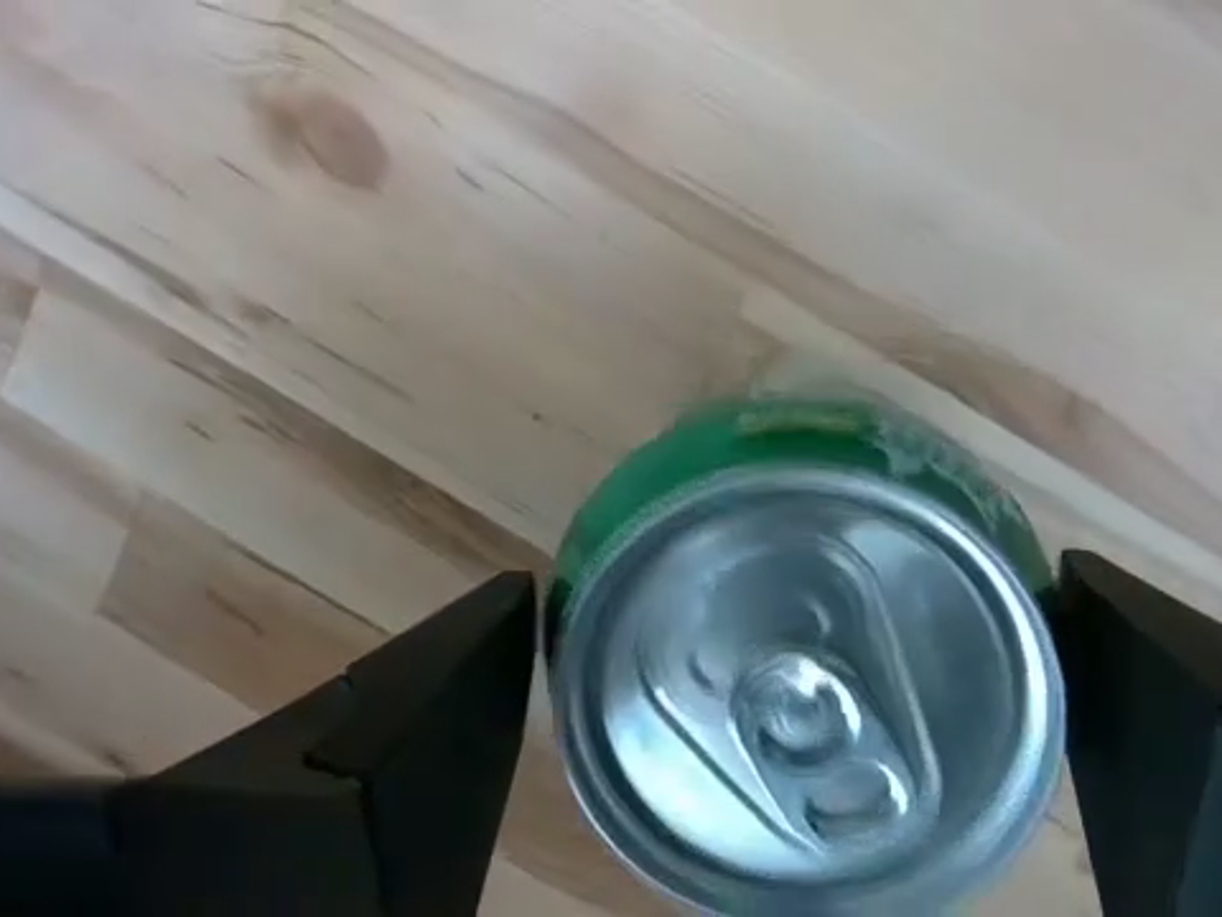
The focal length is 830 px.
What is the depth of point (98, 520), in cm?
23.3
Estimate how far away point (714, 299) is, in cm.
20.3
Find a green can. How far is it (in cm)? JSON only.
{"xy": [803, 648], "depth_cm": 8.7}
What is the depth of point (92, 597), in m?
0.238
